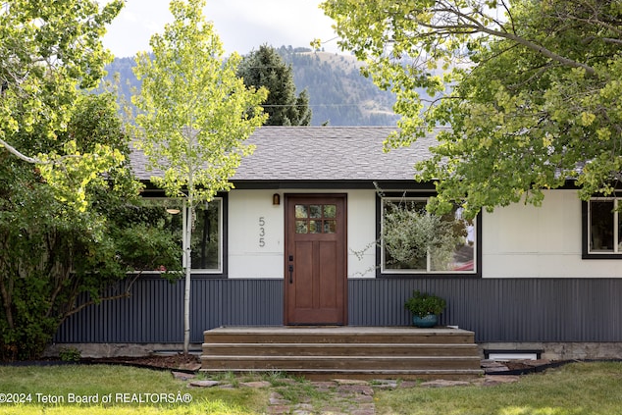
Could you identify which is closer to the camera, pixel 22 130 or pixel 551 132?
pixel 551 132

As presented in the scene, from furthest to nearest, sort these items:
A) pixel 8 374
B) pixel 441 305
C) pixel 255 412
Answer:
pixel 441 305
pixel 8 374
pixel 255 412

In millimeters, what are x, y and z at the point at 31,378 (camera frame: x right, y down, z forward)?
(-3567, 2182, 9847)

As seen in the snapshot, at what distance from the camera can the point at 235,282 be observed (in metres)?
12.4

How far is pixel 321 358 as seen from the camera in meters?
11.1

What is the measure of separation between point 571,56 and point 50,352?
8861mm

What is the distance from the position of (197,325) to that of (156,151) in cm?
287

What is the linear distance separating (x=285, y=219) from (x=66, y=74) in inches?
192

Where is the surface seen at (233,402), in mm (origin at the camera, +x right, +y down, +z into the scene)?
(-879, 2200, 8686)

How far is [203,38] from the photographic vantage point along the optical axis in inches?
451

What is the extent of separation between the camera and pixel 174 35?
1147 cm

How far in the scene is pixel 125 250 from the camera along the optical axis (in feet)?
37.3

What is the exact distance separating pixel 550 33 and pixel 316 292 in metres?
5.47

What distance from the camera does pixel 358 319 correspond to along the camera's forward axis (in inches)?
489

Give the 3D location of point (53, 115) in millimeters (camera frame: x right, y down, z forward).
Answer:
(-2767, -991, 8278)

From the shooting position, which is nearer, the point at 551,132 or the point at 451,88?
the point at 551,132

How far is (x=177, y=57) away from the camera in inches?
451

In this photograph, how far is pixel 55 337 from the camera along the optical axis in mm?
12268

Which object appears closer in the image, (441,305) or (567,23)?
(567,23)

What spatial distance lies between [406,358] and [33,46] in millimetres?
6434

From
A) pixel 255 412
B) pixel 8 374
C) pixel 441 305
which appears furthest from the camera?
pixel 441 305

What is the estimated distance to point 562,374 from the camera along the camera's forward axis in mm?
10497

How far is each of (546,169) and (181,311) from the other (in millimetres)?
6227
